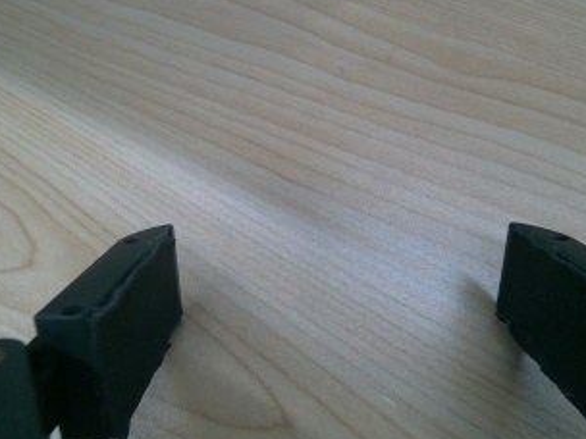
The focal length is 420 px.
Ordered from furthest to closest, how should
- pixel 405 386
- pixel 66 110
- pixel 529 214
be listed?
pixel 66 110 > pixel 529 214 > pixel 405 386

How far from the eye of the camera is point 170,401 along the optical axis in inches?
3.65

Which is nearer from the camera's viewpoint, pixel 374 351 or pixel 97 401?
pixel 97 401

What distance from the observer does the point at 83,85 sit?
5.50 inches

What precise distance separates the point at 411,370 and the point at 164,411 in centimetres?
5.5

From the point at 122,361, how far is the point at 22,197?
0.08 metres

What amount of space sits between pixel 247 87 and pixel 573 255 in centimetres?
10.6

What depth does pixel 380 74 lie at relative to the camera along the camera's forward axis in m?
0.14

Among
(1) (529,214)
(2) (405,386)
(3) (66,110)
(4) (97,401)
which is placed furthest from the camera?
(3) (66,110)

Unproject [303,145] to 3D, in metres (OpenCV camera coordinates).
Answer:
(0.003, -0.022, 0.127)

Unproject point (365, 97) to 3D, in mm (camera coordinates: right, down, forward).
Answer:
(24, -40, 136)

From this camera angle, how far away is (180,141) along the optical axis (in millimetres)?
128

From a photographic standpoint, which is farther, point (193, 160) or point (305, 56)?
point (305, 56)

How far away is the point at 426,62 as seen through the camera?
5.66 inches

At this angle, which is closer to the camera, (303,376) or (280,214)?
(303,376)

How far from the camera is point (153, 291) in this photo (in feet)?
0.24

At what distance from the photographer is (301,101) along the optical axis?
0.14 metres

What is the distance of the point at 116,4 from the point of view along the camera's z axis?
161mm

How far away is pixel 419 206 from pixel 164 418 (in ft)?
0.27

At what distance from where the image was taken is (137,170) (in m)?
0.12

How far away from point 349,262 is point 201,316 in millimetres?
39

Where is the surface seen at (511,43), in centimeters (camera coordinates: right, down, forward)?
(7.9, -6.4, 14.8)
